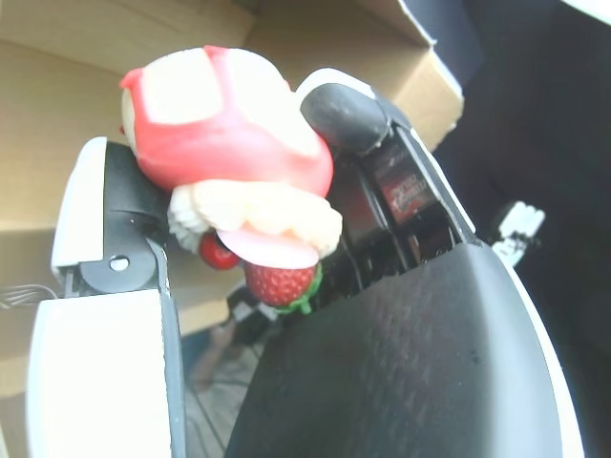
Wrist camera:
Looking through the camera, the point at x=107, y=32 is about 221 millimeters away.
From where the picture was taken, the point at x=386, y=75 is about 199 millimeters away.
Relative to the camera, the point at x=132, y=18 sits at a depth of 223 millimeters.
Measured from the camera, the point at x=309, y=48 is 244 millimeters away.
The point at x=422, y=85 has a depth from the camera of 198 millimeters.
